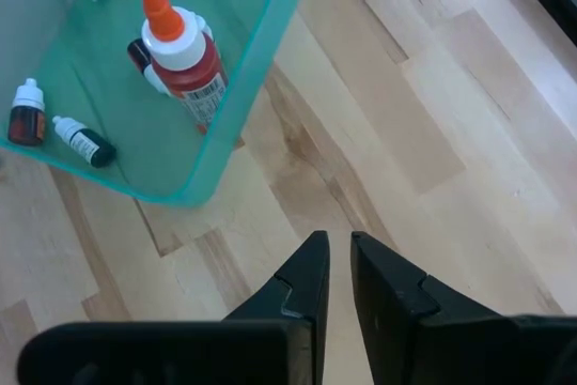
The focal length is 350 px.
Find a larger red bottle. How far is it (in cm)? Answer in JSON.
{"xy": [187, 62], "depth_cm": 17.0}
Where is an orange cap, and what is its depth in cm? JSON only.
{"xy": [166, 20], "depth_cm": 15.8}
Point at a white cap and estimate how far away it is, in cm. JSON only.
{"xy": [30, 94], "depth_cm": 24.4}
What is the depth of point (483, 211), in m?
0.248
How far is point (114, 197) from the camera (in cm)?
24.5
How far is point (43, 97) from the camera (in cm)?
26.0
